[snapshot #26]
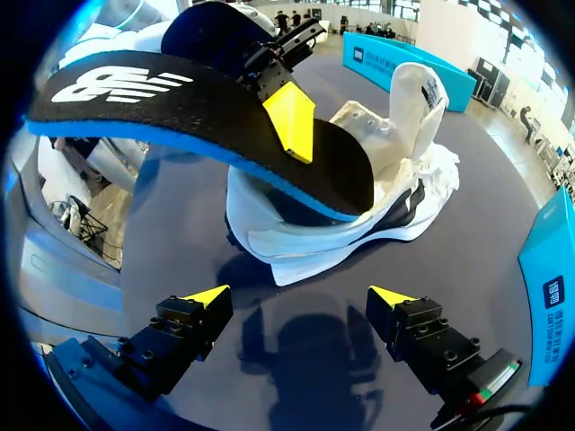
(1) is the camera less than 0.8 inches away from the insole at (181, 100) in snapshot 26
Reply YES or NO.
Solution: NO
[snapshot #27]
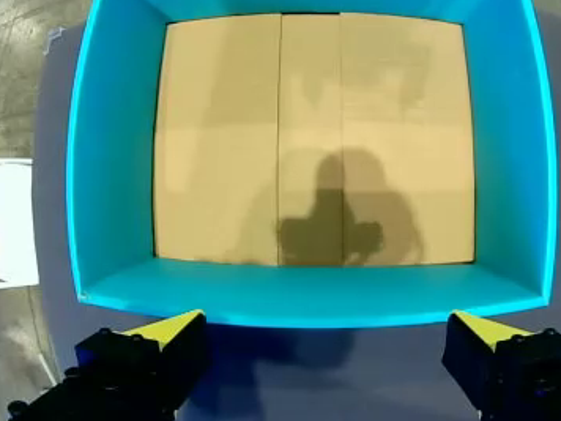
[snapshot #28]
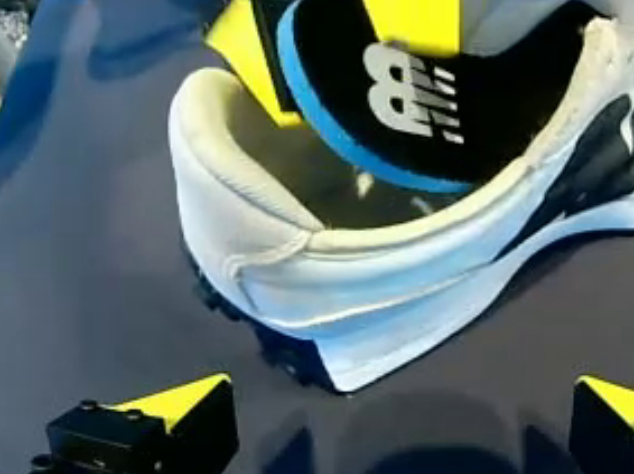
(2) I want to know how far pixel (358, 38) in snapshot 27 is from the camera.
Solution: It's about 12.6 inches away.
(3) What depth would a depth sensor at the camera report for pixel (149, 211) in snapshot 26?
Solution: Approximately 9.4 inches.
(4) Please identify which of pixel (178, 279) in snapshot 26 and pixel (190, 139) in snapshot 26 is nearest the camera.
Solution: Pixel (190, 139) in snapshot 26 is closer.
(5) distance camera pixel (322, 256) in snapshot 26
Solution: About 6.5 inches from the camera.
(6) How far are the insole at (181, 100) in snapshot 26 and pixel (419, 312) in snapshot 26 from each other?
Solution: About 4.9 inches.
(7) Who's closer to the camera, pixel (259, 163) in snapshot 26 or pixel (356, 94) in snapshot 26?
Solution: Pixel (259, 163) in snapshot 26 is in front.
